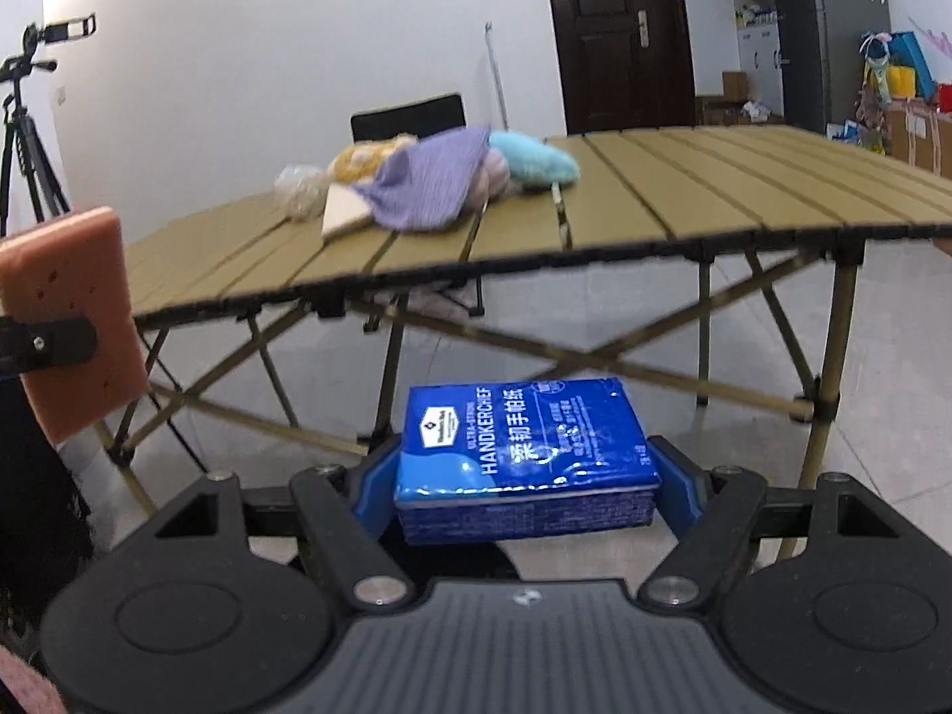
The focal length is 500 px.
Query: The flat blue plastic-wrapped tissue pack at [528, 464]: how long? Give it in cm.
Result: 6.5
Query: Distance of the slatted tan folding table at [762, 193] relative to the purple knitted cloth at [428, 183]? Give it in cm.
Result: 24.4
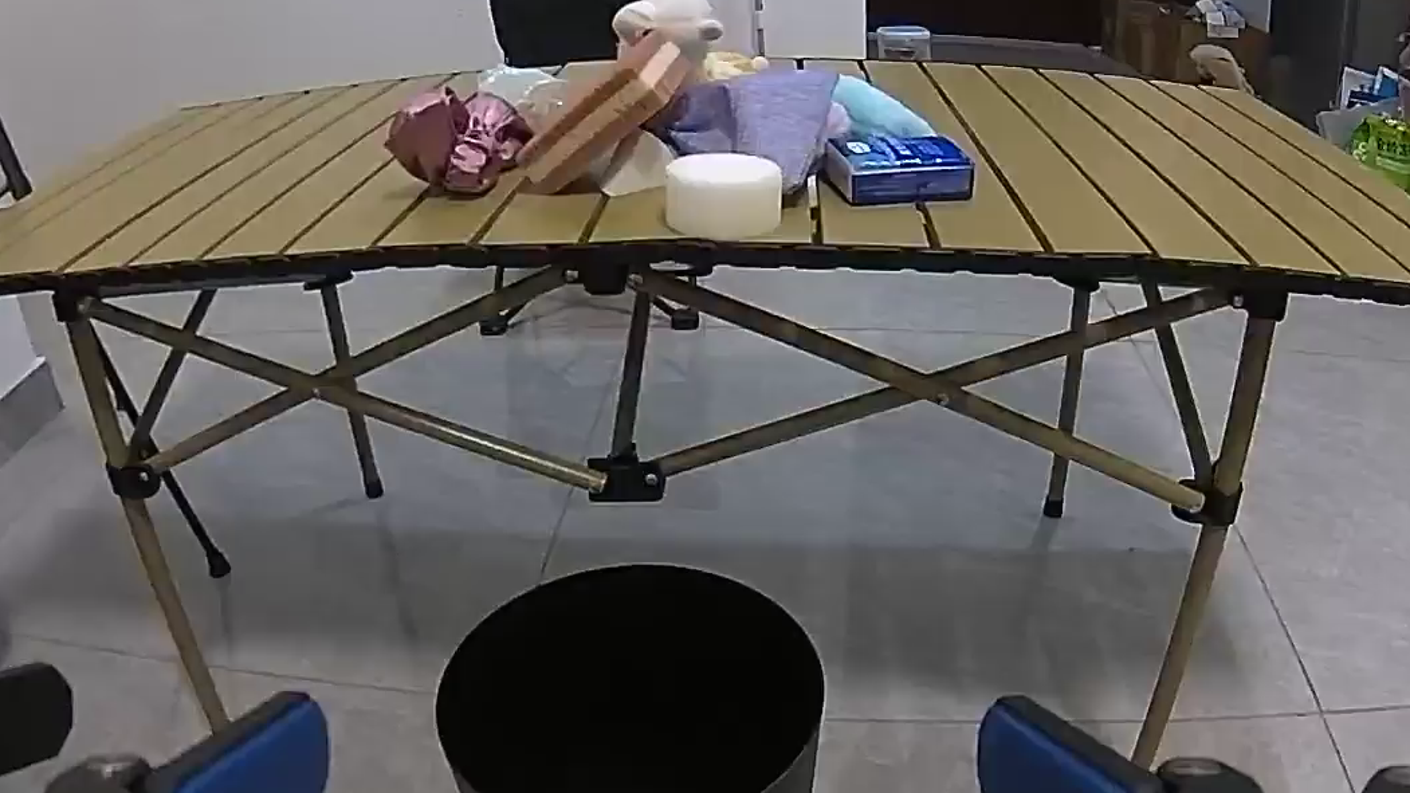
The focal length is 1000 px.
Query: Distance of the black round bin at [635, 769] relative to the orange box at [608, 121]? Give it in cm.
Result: 44.7
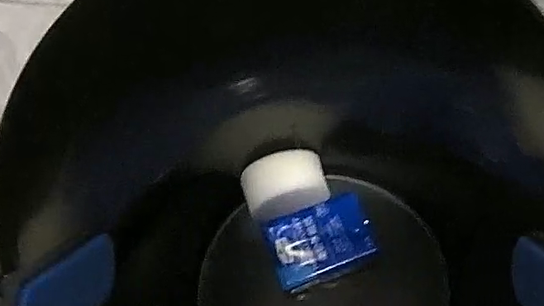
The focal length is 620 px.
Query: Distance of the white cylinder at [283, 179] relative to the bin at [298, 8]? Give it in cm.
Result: 16.4
